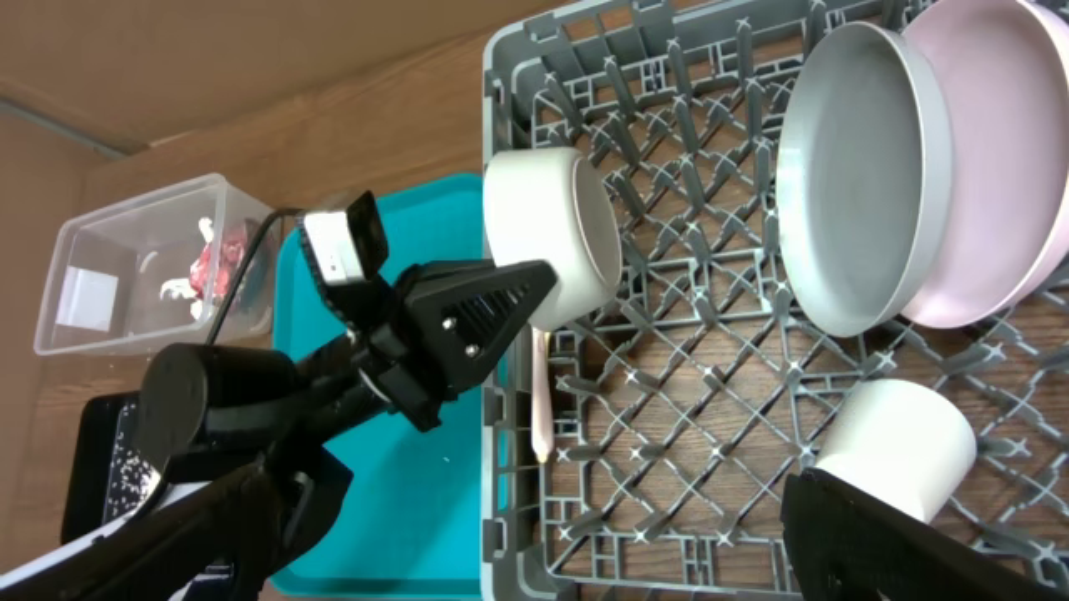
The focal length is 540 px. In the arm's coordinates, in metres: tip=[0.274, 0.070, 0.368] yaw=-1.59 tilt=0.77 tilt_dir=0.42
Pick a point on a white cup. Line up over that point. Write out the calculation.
White cup: pixel (899, 448)
Where the gripper would land: (708, 451)
Gap right in the picture ≈ 0.108 m
Gap up in the picture ≈ 0.005 m
Picture right, in the arm's axes = (cos(yaw), sin(yaw)) = (cos(-1.59), sin(-1.59)) = (-0.019, -1.000)
Picture up, in the arm's axes = (-sin(yaw), cos(yaw)) = (1.000, -0.019)
Move = gap right * picture right + gap up * picture up = 0.108 * (-0.019, -1.000) + 0.005 * (1.000, -0.019) = (0.003, -0.108) m
Goal = tip + move = (0.274, 0.070) + (0.003, -0.108) = (0.277, -0.038) m
Distance to move = sqrt(0.003^2 + (-0.108)^2) = 0.108 m
Lined up to begin with (within 0.02 m)? 0.108 >= 0.02, so no
